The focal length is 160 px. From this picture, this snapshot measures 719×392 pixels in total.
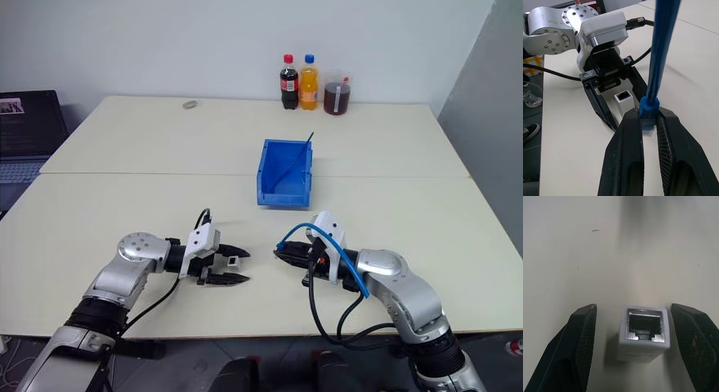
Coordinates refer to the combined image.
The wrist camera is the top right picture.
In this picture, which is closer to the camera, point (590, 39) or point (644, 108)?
point (644, 108)

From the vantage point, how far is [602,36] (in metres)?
0.166

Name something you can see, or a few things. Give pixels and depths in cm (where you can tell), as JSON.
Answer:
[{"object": "coupler", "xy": [624, 101], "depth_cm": 20.4}, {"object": "cable", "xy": [663, 53]}]

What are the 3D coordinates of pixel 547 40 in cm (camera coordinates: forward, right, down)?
(24.2, -10.7, -8.5)

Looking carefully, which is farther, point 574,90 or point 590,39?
point 574,90

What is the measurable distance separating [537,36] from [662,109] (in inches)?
8.87

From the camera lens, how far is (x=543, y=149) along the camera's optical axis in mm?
242

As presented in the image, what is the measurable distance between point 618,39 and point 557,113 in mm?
183

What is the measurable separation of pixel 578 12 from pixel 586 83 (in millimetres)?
111

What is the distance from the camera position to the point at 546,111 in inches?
11.73

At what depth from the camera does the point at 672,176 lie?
0.061 meters

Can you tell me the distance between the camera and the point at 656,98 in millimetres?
85

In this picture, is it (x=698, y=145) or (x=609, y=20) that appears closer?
(x=698, y=145)

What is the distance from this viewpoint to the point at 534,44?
0.805 ft

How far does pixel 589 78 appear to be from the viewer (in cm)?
21.4

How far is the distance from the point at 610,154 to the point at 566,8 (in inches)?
10.04

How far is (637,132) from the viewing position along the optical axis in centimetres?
6.8

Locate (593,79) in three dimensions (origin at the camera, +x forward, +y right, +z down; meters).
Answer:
(0.213, -0.035, -0.024)
